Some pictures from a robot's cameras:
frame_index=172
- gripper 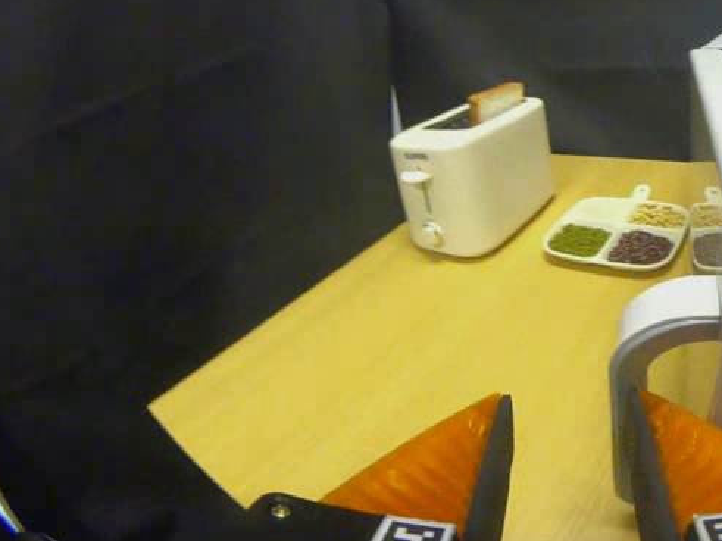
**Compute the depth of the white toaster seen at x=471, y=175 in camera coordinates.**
48.1 cm

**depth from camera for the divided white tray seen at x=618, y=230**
48.1 cm

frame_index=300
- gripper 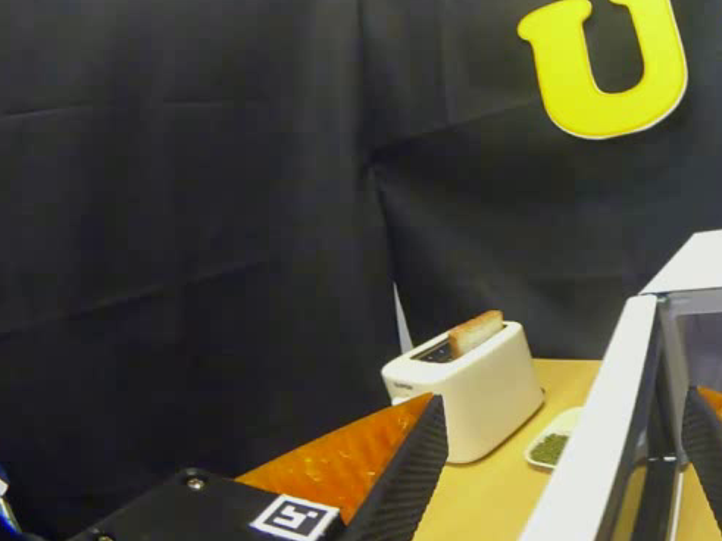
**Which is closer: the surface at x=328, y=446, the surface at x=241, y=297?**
The surface at x=328, y=446

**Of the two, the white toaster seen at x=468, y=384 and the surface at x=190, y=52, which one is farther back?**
The surface at x=190, y=52

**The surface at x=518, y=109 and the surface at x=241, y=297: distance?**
63.3 cm

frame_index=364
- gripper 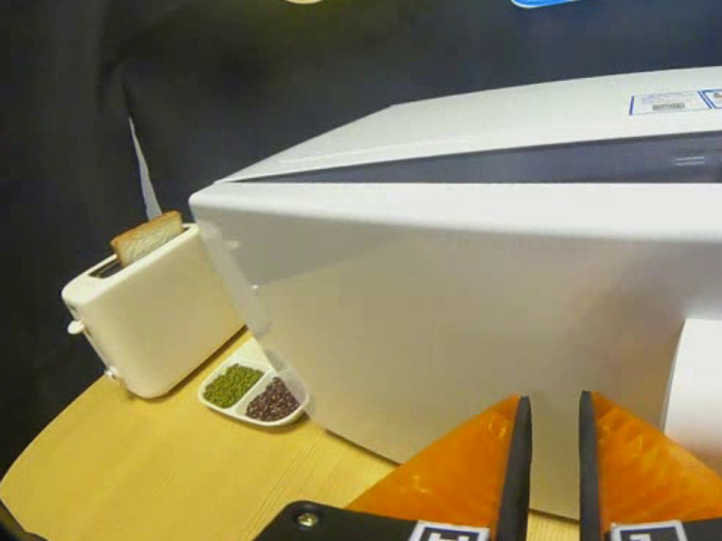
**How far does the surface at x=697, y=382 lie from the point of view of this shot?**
9.1 cm

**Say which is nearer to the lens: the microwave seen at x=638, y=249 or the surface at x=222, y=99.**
The microwave seen at x=638, y=249

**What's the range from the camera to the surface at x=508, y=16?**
45.7 cm

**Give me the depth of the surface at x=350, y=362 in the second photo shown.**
98.9 cm

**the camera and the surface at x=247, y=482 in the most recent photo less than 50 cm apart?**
Yes

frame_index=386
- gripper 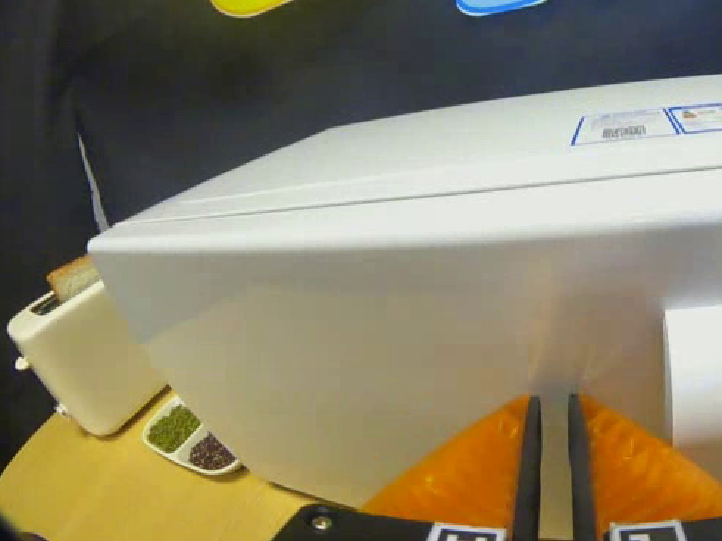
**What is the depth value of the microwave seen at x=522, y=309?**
12.1 cm

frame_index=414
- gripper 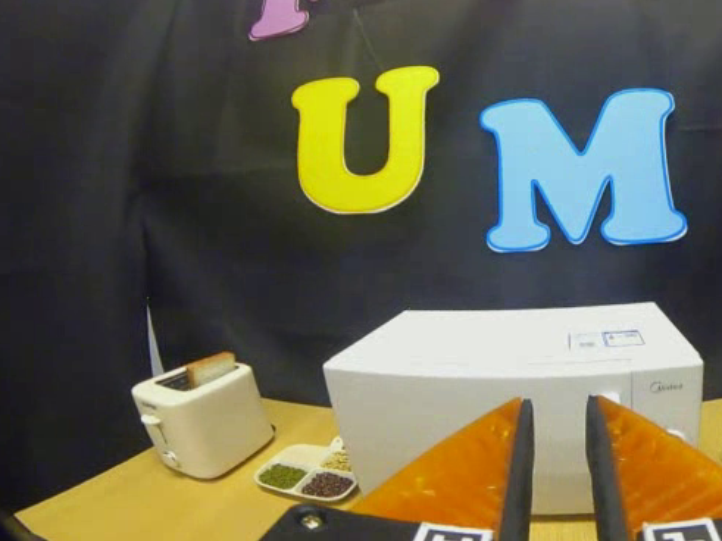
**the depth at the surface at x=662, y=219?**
65.4 cm

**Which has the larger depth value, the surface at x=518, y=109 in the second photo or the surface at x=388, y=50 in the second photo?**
The surface at x=388, y=50 in the second photo

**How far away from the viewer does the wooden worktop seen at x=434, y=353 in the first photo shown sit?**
43.2 cm

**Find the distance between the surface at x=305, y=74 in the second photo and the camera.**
93.9 cm

